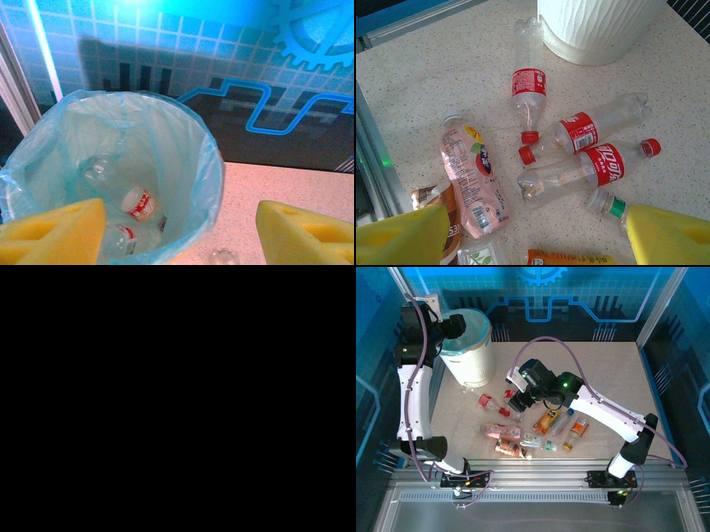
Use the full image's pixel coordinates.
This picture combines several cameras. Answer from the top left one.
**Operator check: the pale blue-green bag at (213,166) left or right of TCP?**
right

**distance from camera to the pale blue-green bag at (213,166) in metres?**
0.294 m

